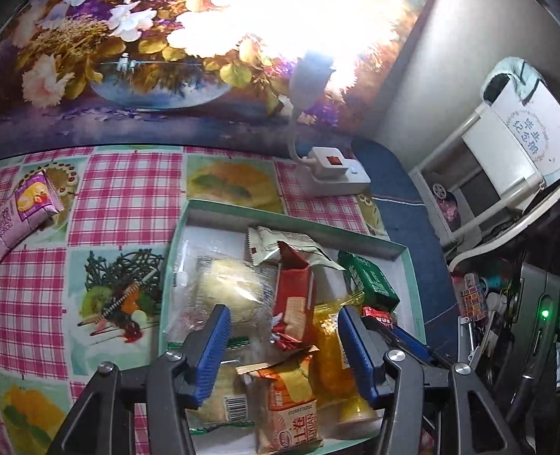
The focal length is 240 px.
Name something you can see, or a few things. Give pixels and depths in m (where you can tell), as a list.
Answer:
- small red candy packet (378, 316)
- red cracker pack (293, 296): 0.179 m
- white shelf (516, 168)
- mint-rimmed tray (244, 211): 0.230 m
- purple packet (23, 211)

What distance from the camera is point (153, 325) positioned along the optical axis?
0.556 ft

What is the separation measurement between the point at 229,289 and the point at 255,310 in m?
0.026

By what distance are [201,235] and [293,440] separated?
20.3 centimetres

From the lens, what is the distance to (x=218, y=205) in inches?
8.63

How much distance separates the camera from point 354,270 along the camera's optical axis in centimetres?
24.8

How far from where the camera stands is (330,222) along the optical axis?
0.310 meters

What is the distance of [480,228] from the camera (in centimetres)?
59.8

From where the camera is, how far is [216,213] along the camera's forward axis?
0.227 meters

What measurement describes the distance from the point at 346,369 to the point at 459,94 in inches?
23.73

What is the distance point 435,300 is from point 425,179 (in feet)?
1.268

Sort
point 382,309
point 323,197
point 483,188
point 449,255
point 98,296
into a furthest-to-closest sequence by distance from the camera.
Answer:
point 483,188 → point 449,255 → point 323,197 → point 382,309 → point 98,296

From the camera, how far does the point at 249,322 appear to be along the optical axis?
0.173m

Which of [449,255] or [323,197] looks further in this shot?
[449,255]

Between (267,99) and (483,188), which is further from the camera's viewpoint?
(483,188)

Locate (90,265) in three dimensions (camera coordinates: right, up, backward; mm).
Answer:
(-176, -30, -167)

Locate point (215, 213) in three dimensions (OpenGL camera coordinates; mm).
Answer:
(-62, 14, -226)

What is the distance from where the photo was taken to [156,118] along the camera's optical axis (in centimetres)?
23.6
